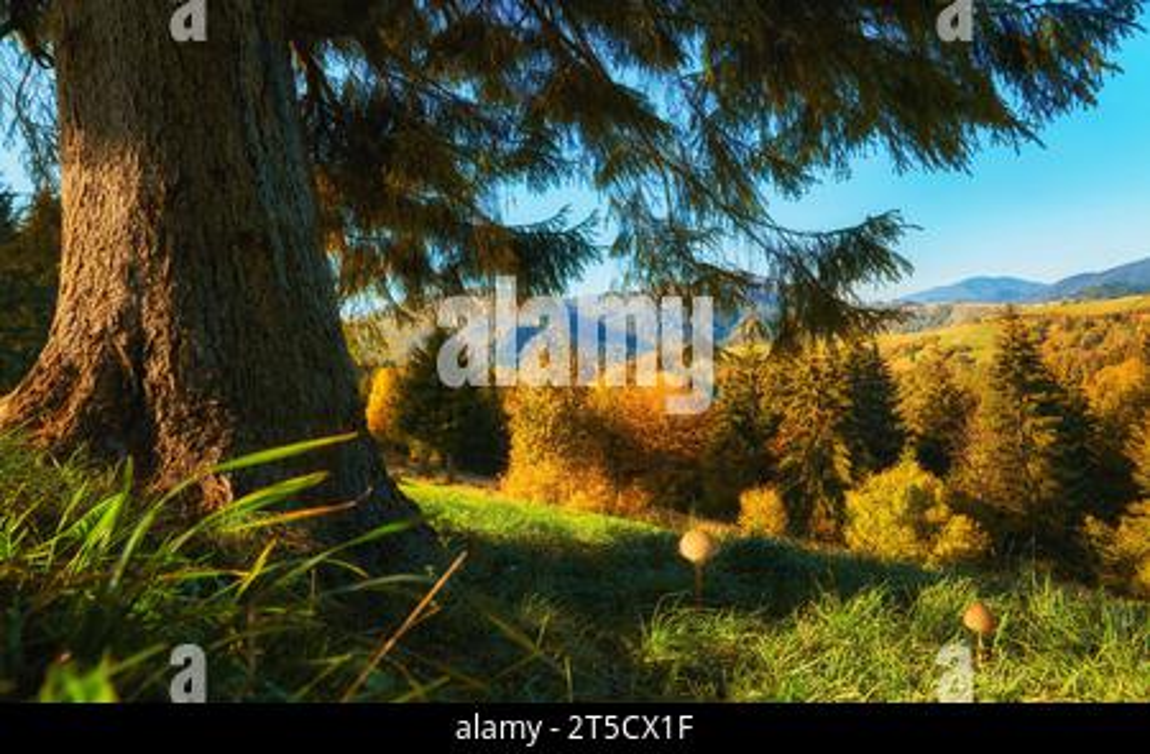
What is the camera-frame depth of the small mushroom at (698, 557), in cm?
303.5
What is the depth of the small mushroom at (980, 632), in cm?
251.9
